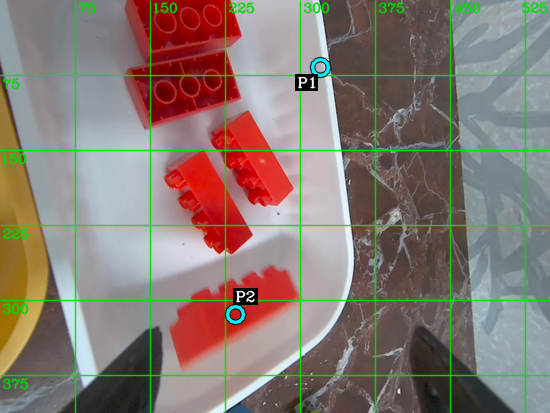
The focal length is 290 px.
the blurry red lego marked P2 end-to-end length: 8.4cm
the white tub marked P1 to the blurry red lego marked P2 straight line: 16.1cm
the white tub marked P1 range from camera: 19.5cm
